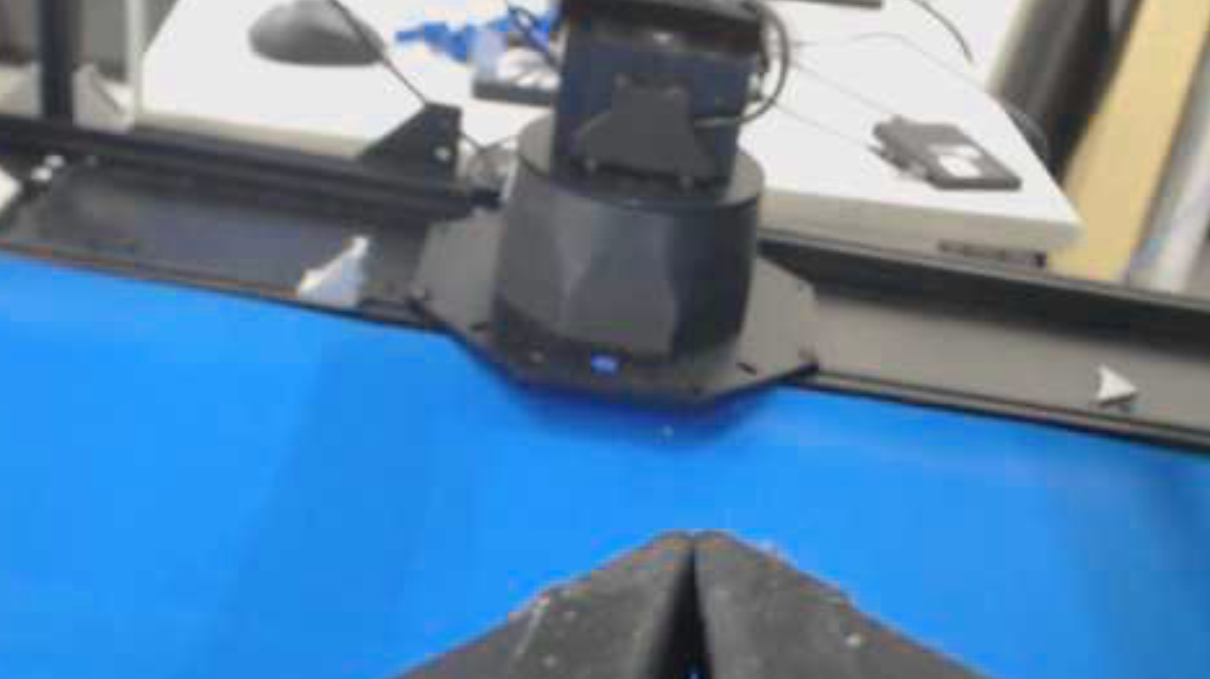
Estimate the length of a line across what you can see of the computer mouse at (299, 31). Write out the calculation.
Physical span ≈ 8.7 cm
Edge pixels: (250, 31), (374, 31)
Span in the image = 374 - 250 = 124 px
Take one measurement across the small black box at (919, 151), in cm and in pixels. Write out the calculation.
Physical span ≈ 9.5 cm
Edge pixels: (874, 145), (1005, 164)
Span in the image = √((1005 - 874)² + (164 - 145)²) = 132 px
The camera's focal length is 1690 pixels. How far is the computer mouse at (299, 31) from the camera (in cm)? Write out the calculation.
Depth = focal length × physical span / span in the image = 1690 × 8.7 / 124 = 118.6 cm
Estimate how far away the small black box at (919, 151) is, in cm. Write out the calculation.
Depth = focal length × physical span / span in the image = 1690 × 9.5 / 132 = 121.6 cm
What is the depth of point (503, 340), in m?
0.764
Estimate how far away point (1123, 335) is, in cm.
91.4
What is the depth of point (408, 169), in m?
0.908
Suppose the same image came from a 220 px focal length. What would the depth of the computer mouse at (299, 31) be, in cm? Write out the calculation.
Depth = focal length × physical span / span in the image = 220 × 8.7 / 124 = 15.4 cm
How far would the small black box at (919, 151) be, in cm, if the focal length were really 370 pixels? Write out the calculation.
Depth = focal length × physical span / span in the image = 370 × 9.5 / 132 = 26.6 cm
